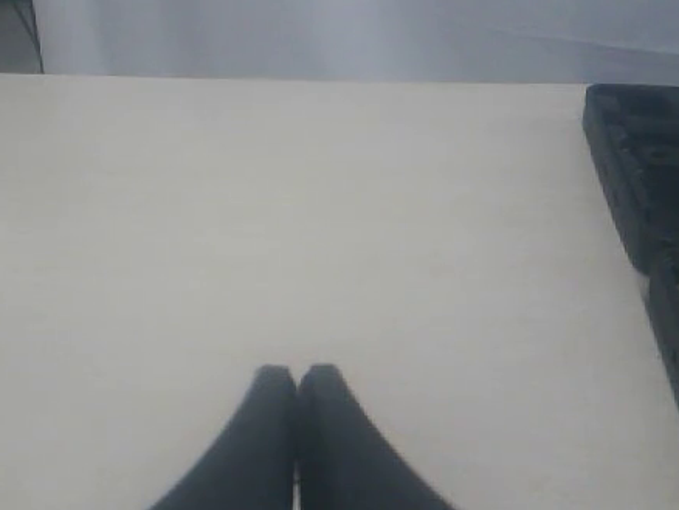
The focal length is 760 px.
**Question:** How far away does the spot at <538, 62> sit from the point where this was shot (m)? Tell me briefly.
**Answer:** The camera is separated from the spot at <538, 62> by 0.716 m.

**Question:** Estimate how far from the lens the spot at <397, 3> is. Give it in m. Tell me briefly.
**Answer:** The spot at <397, 3> lies at roughly 0.710 m from the camera.

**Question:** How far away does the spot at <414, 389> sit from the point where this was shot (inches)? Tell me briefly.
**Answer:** The distance between the lens and the spot at <414, 389> is 14.3 in.

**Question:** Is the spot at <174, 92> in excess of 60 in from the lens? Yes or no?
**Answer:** no

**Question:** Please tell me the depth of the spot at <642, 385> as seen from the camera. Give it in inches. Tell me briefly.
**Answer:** In this image, the depth of the spot at <642, 385> is roughly 14.4 in.

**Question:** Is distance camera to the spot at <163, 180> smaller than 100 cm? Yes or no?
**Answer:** yes

